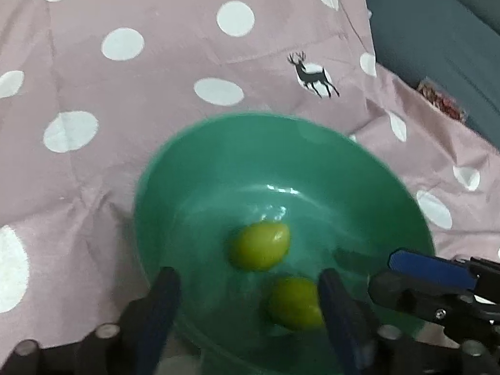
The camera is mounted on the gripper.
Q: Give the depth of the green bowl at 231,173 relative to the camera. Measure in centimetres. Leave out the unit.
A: 26.0
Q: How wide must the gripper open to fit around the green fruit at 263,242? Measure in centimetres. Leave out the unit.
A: 4.1
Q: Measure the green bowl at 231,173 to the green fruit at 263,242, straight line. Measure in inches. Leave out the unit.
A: 3.3
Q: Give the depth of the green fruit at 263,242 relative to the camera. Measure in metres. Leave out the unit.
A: 0.199
